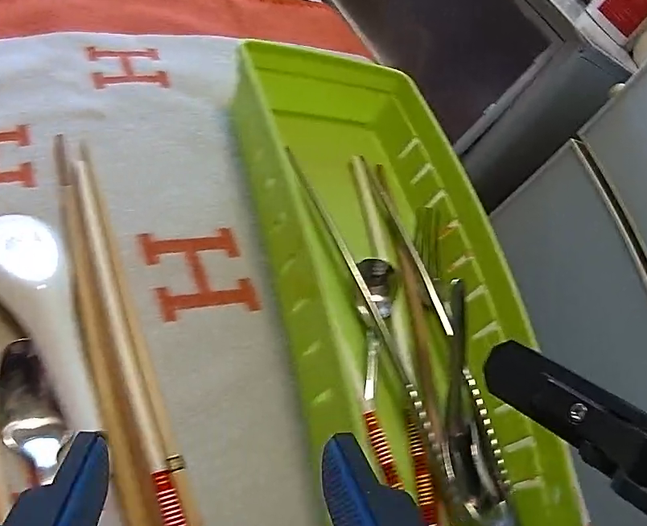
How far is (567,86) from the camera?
0.597 meters

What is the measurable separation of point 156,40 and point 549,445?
1.106 feet

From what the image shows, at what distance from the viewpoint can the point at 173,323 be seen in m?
0.205

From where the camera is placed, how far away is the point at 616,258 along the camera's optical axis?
21.64 inches

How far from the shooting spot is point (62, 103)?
0.789 ft

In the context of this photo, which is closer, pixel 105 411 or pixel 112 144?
pixel 105 411

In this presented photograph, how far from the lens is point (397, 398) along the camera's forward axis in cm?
23.5

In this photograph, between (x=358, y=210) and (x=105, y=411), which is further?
(x=358, y=210)

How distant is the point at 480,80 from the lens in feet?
2.288

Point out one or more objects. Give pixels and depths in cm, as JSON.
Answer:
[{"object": "small metal spoon", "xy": [27, 395], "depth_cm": 15.5}, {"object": "white ceramic spoon", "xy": [27, 275], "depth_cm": 16.6}]

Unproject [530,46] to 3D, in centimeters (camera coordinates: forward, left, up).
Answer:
(61.0, -30.5, 30.4)

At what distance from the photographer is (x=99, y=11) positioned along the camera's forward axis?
0.297 m

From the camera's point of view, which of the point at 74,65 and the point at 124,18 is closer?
the point at 74,65

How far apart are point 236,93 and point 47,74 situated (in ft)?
0.374

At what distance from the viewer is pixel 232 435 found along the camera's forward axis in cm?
19.2

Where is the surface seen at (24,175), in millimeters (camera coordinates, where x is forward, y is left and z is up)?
(208, 143, 47)

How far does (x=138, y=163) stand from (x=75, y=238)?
63 mm

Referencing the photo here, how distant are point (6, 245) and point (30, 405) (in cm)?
6.8
